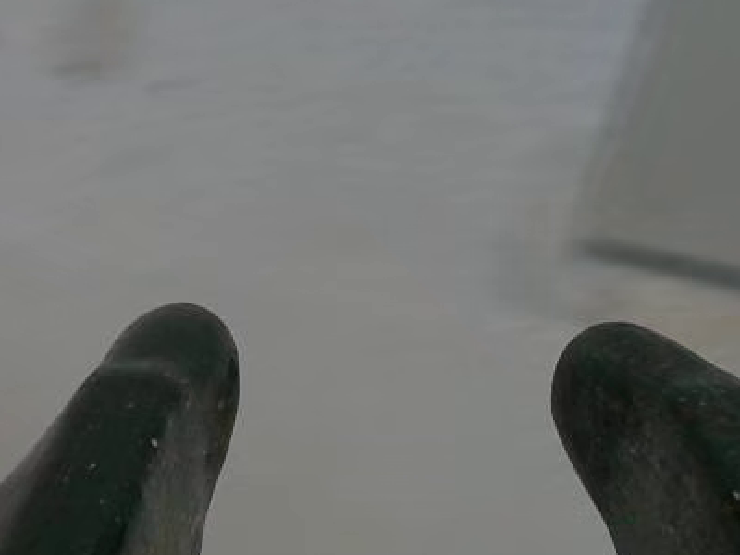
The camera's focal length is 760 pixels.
**Question:** Okay, the surface at column 592, row 419 versus the surface at column 26, row 176: which one's closer to the camera? Tell me briefly.
**Answer:** The nearer one is the surface at column 592, row 419.

**Question:** By how much does the camera's distance to the surface at column 683, row 185 exceed its distance to the surface at column 655, row 385? Tell me briefly.
**Answer:** The surface at column 683, row 185 is farther by 6.6 inches.

**Question:** How much distance separates the camera from the surface at column 348, row 228? Tell me briefly.
**Answer:** The depth is 10.8 inches.

